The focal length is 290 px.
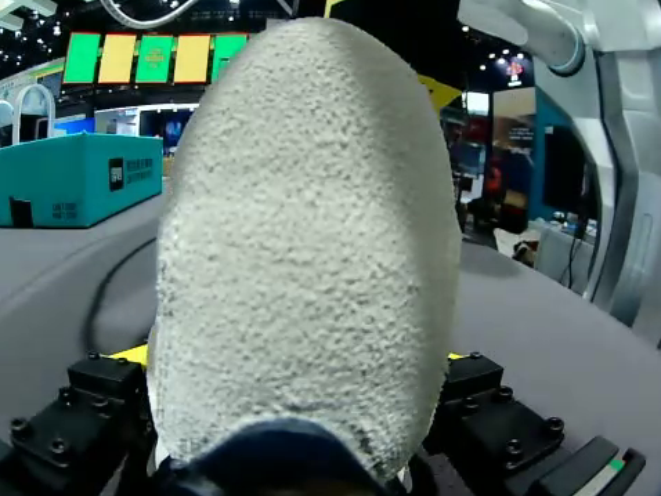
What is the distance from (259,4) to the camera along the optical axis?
13.270 ft

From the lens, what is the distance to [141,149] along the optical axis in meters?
0.482

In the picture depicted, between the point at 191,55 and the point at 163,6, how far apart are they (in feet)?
4.122

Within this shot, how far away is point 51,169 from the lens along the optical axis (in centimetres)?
26.6

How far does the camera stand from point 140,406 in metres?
0.063

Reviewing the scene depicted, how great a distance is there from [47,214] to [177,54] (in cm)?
539.9

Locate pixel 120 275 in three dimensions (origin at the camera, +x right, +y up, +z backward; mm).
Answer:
(-182, -27, -209)

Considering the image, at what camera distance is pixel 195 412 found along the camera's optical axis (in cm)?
4.7

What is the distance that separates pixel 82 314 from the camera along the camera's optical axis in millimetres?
144

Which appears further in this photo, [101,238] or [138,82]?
[138,82]

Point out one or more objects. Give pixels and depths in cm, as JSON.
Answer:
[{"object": "teal box", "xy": [65, 177], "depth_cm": 27.9}]

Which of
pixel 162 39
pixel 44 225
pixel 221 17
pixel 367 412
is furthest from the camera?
pixel 221 17

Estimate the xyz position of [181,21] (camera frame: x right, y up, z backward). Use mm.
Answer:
(-2572, 4160, -3614)

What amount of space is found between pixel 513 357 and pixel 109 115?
5.832 m

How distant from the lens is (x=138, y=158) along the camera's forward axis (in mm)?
475

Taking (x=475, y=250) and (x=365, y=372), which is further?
(x=475, y=250)

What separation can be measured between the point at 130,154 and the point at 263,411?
56.6 centimetres

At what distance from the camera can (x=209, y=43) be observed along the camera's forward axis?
4007mm
